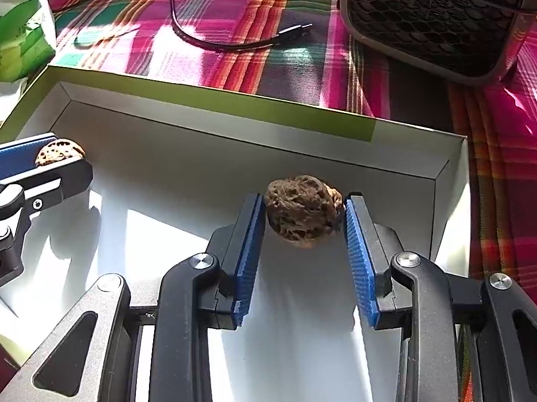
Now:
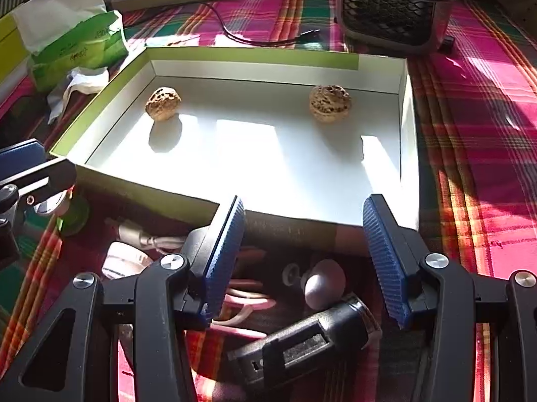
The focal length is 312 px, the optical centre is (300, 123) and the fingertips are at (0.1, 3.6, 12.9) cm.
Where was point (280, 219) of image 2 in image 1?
out of view
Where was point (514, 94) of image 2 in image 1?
out of view
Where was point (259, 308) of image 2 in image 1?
out of view
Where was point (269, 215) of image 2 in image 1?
out of view
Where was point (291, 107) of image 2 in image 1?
[246, 196]
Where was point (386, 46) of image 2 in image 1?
[417, 65]
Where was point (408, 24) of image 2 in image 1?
[462, 40]
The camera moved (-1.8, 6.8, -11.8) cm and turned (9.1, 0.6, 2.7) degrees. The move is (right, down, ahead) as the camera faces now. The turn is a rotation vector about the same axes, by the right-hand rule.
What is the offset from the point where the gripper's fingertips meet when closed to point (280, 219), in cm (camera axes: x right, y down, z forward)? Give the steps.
Same point in image 1: out of view, so can't triangulate
Estimated depth ≈ 13.9 cm
Right of the camera = (x − centre x) × depth / focal length = (280 − 300) × 13.9 / 312 = -0.9 cm
Down from the camera = (y − centre y) × depth / focal length = (219 − 123) × 13.9 / 312 = 4.3 cm
Offset = (right, down, depth) − fingertips = (-0.9, 4.3, 13.9) − (0.1, 3.6, 12.9) = (-1.0, 0.7, 1.0) cm
Between the fingers? maybe
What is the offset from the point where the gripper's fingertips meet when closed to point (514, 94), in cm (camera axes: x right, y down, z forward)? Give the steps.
Same point in image 1: out of view, so can't triangulate
Estimated depth ≈ 25.0 cm
Right of the camera ≈ 20.8 cm
Down from the camera ≈ -2.8 cm
Offset = (right, down, depth) − fingertips = (20.8, -2.8, 25.0) − (0.1, 3.6, 12.9) = (20.7, -6.4, 12.1) cm
Between the fingers? no
